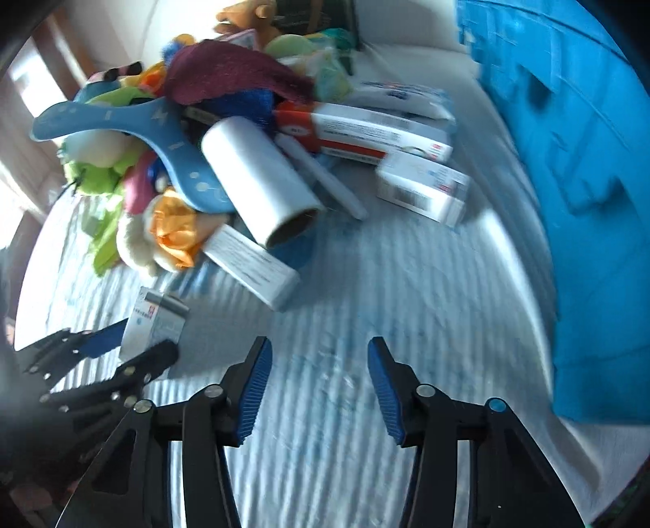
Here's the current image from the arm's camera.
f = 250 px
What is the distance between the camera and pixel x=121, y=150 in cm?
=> roughly 17.5 cm
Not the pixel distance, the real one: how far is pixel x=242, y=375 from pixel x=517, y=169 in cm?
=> roughly 28.4 cm
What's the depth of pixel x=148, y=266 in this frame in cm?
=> roughly 17.6 cm
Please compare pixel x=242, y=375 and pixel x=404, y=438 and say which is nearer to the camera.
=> pixel x=404, y=438
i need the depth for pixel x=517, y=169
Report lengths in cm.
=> roughly 17.9 cm
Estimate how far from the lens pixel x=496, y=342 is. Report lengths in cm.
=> roughly 12.6 cm
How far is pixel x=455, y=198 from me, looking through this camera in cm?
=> roughly 15.1 cm
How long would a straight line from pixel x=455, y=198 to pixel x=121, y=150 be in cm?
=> roughly 31.2 cm
